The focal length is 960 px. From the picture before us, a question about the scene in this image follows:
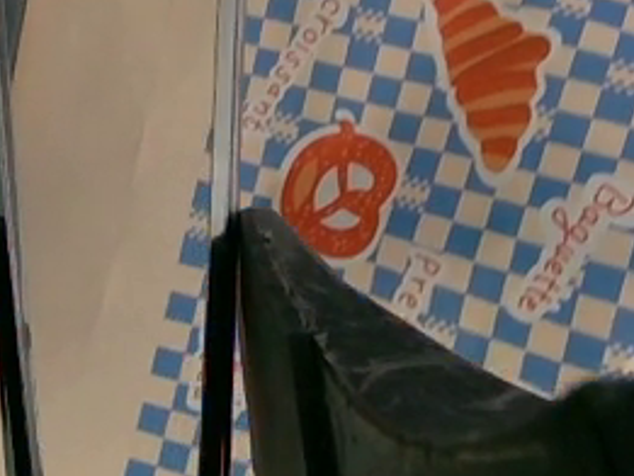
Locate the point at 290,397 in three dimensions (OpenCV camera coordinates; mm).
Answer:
(-3, 15, 97)

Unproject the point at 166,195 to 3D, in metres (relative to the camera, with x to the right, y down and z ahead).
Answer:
(-0.062, -0.017, 0.392)

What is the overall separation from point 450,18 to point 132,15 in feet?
0.413

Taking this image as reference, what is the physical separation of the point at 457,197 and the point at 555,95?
0.049 m

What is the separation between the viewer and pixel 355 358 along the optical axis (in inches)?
3.52

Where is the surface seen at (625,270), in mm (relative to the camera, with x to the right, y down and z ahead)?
(97, 9, 330)

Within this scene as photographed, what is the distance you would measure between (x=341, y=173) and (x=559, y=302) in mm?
94

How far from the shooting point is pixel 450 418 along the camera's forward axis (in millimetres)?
72

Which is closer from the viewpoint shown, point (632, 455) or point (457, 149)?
point (632, 455)

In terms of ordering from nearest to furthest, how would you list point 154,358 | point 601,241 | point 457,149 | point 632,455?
point 632,455, point 601,241, point 457,149, point 154,358

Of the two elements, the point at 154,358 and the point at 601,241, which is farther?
the point at 154,358

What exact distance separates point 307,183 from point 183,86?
6.4 centimetres

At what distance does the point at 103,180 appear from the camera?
39.0cm

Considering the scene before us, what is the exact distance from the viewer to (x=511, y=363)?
0.347m

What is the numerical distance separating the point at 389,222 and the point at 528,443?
0.325 meters

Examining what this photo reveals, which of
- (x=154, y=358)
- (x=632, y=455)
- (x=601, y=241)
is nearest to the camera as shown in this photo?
(x=632, y=455)

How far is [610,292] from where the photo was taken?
332mm

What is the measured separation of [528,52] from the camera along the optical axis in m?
0.355

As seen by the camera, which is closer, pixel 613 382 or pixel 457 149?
pixel 613 382

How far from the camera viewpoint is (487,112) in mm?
359

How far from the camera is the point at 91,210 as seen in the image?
39.1cm

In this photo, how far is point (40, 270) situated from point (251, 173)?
0.098 m

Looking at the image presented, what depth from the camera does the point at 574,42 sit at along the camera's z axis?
1.156 ft
